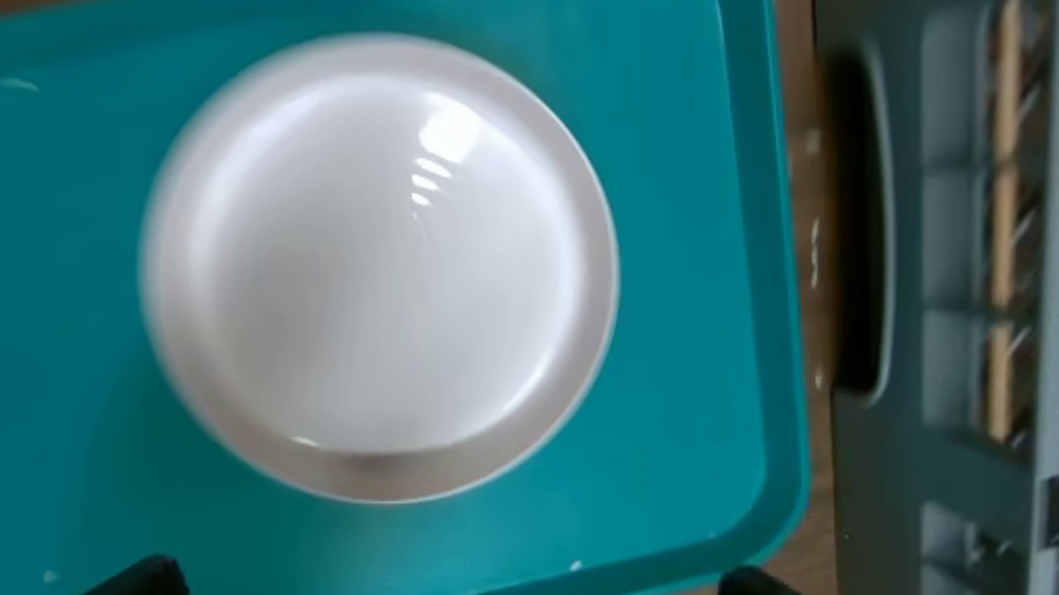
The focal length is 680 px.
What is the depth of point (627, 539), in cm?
33.4
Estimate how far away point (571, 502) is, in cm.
32.6
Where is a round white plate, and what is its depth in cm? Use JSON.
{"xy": [379, 250], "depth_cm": 28.2}
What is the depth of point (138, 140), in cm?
26.5
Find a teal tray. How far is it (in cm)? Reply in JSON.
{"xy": [23, 464], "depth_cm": 29.5}
